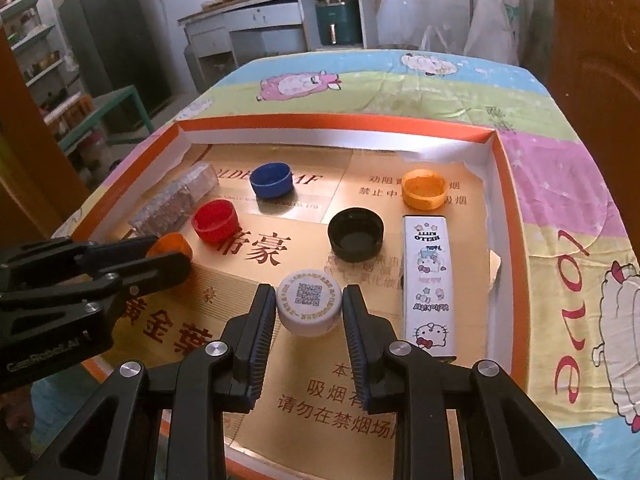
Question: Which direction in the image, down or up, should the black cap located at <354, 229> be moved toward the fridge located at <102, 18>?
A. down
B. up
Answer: B

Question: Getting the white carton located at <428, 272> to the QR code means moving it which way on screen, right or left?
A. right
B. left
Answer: B

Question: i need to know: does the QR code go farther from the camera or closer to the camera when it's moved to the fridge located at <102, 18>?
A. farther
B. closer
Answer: A

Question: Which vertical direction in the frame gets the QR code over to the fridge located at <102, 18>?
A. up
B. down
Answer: A

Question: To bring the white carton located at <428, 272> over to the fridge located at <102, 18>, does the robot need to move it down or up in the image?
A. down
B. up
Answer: B

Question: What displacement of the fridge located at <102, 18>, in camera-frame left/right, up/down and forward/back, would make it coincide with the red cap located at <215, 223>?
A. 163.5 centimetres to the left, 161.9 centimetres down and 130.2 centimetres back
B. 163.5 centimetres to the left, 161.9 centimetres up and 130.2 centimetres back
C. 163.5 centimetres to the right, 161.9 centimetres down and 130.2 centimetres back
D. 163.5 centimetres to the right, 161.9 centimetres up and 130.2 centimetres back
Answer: C

